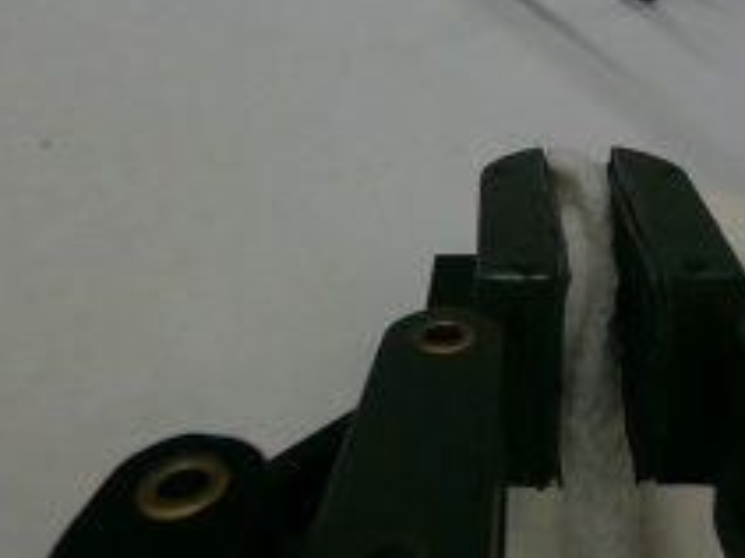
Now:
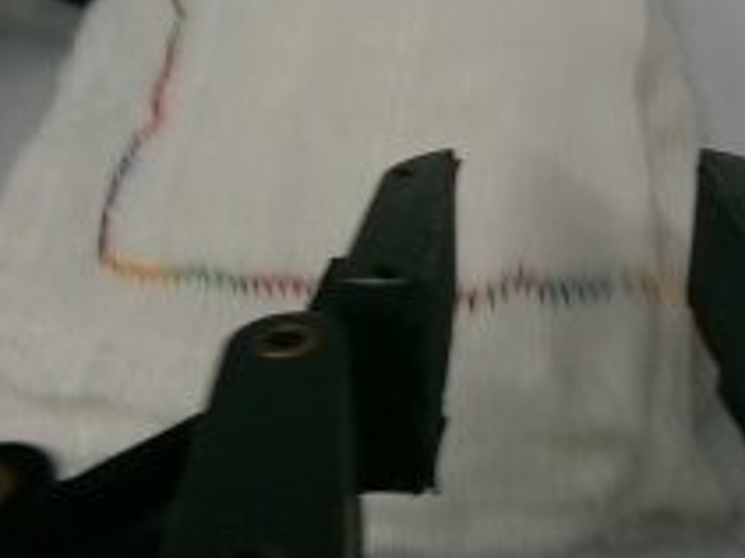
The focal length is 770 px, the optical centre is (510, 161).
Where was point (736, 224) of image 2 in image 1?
on the gripper
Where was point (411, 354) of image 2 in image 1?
on the gripper
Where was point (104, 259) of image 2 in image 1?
out of view
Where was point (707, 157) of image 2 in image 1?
on the gripper
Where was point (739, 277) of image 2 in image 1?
on the gripper
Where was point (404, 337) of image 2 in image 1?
on the gripper
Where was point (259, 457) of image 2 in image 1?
on the gripper
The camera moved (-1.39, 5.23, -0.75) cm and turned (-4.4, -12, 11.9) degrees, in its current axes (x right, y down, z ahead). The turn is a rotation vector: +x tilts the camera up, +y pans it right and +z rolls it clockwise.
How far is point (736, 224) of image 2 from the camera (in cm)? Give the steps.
In image 1: it moves with the camera, so can't triangulate
Depth ≈ 8.0 cm
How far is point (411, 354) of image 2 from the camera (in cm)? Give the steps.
In image 1: it moves with the camera, so can't triangulate
Depth ≈ 7.0 cm
